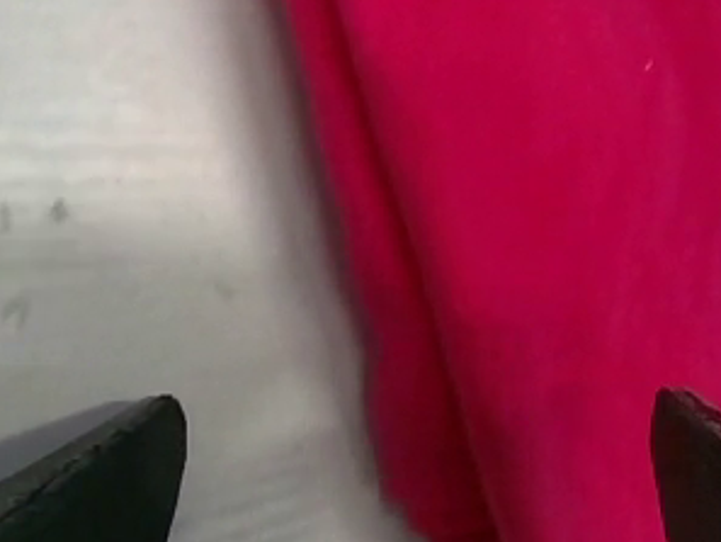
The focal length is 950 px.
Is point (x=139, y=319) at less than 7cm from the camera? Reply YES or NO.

NO

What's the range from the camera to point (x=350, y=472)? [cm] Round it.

18cm

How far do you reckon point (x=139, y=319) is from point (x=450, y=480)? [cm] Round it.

6cm

